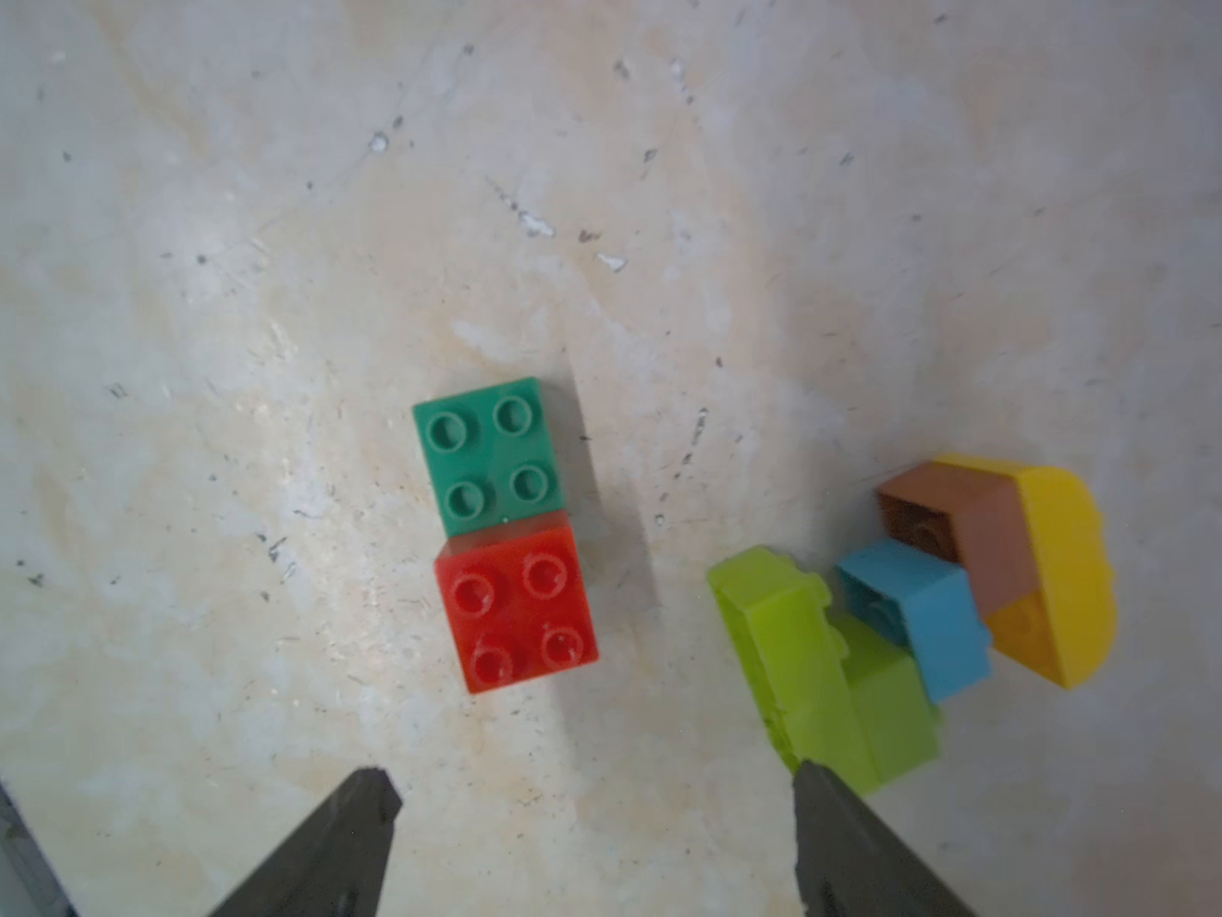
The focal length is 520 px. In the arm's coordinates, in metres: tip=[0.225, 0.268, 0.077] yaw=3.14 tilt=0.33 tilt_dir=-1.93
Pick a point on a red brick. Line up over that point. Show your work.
Red brick: at (517, 606)
Spot straight below the gripper: (574, 630)
Gap right in the picture ≈ -0.016 m
Gap up in the picture ≈ 0.022 m
Picture right, in the arm's axes = (cos(yaw), sin(yaw)) = (cos(3.14), sin(3.14)) = (-1.000, 0.002)
Picture up, in the arm's axes = (-sin(yaw), cos(yaw)) = (-0.002, -1.000)
Move = gap right × picture right + gap up × picture up = -0.016 × (-1.000, 0.002) + 0.022 × (-0.002, -1.000) = (0.016, -0.022) m
Target = tip + move = (0.225, 0.268) + (0.016, -0.022) = (0.241, 0.246) m
Distance to move = √(0.016² + (-0.022)²) = 0.027 m
Lined up to begin with (within 0.02 m)? 0.027 ≥ 0.02, so no
